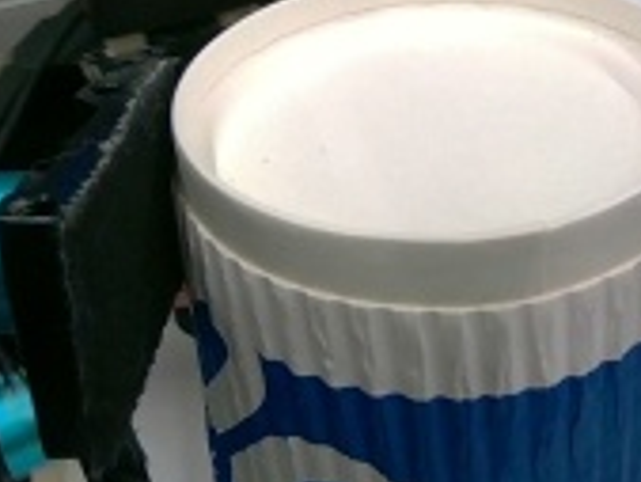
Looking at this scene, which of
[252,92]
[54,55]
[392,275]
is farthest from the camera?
[54,55]

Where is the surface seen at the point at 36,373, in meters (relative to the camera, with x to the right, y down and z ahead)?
(-0.026, 0.012, 0.079)

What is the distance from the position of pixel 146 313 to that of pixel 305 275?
0.080 feet

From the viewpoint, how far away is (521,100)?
9.5 centimetres

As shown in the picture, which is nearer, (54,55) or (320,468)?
(320,468)

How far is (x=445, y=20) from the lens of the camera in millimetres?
114

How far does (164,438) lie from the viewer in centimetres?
27.2

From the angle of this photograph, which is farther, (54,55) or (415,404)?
(54,55)

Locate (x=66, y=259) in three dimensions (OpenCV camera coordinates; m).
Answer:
(-0.022, 0.002, 0.075)

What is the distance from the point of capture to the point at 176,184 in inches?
3.83

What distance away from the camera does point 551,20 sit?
0.360ft

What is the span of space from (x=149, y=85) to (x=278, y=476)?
0.154 feet

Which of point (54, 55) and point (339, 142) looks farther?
point (54, 55)

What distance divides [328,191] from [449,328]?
20mm

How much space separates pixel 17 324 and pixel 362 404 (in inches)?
1.30

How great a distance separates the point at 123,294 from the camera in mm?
87

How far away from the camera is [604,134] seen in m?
0.088

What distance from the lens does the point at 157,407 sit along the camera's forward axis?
0.924ft

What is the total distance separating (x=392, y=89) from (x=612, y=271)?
0.038 metres

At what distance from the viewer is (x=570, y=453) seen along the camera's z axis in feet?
0.272

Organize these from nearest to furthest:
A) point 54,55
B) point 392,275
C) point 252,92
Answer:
point 392,275 < point 252,92 < point 54,55

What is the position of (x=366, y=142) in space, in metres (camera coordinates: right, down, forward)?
(0.005, -0.011, 0.092)

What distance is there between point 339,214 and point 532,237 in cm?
2.0
